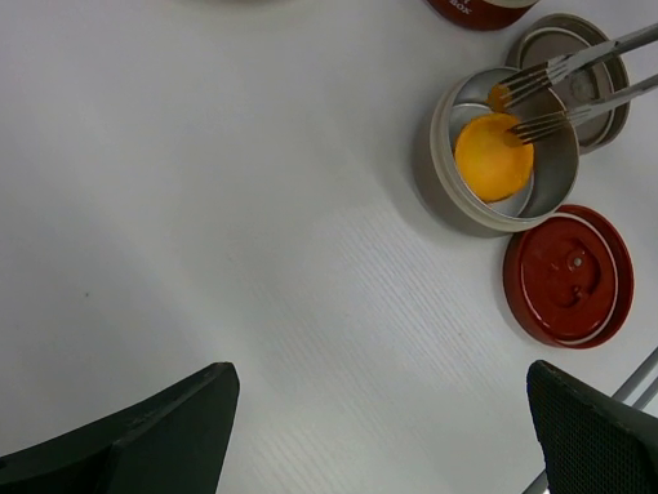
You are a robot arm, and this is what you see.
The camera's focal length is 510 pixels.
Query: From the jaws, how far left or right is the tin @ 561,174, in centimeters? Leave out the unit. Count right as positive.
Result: 13.7
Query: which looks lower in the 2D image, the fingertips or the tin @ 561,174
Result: The fingertips.
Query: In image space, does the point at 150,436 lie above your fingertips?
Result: No.
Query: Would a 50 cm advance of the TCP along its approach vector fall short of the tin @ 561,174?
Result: No.
